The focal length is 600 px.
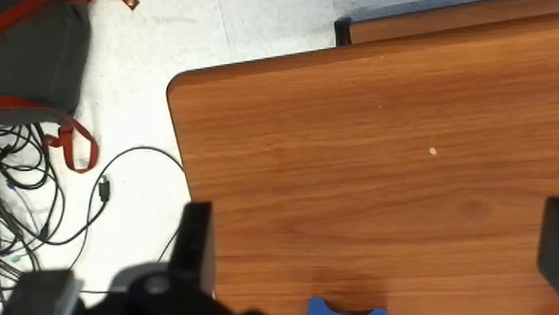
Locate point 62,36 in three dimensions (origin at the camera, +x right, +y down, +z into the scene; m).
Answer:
(-0.428, -0.238, 1.191)

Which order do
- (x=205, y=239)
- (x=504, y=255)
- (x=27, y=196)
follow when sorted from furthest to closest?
1. (x=27, y=196)
2. (x=504, y=255)
3. (x=205, y=239)

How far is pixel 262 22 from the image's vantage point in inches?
47.80

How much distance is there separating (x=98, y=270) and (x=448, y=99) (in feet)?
4.16

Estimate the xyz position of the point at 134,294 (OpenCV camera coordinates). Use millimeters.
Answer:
(-26, 25, 110)

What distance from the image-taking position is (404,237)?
45.6 cm

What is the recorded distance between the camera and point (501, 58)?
39.8 cm

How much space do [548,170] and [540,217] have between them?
0.04 m

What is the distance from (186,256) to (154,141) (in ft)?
4.09

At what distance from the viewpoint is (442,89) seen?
0.41 m

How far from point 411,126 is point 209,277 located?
0.31 m

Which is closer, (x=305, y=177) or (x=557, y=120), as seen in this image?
(x=557, y=120)

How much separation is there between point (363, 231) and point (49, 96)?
898mm

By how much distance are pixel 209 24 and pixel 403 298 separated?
2.907 feet

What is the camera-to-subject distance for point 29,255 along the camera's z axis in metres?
1.54

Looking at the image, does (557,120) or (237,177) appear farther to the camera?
(237,177)

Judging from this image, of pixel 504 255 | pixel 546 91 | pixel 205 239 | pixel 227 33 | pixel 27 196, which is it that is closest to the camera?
pixel 205 239

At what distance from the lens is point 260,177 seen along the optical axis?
1.528 ft

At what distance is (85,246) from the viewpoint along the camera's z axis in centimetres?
148.8

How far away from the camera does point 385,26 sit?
1.06 metres

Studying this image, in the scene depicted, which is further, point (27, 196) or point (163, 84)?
point (27, 196)

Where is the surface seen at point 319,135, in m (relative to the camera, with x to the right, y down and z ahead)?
(0.029, -0.016, 0.444)

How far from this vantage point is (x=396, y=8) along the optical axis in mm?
1156
